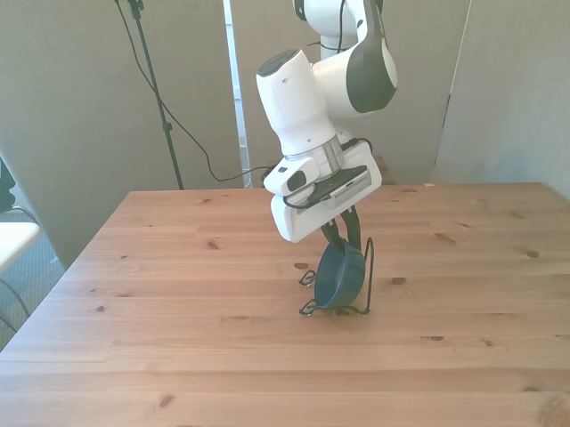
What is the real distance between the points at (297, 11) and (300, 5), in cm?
2.3
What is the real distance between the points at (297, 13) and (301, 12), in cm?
1.5
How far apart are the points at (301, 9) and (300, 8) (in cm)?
0.3
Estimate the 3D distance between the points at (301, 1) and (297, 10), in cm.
2.7
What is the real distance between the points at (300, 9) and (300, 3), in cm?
1.8
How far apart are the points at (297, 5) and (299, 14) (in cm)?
2.4
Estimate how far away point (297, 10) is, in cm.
81.4
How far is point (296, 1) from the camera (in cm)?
79.6
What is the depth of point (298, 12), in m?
0.814
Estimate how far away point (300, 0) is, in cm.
78.5
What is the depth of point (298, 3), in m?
0.792
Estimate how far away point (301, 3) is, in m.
0.788
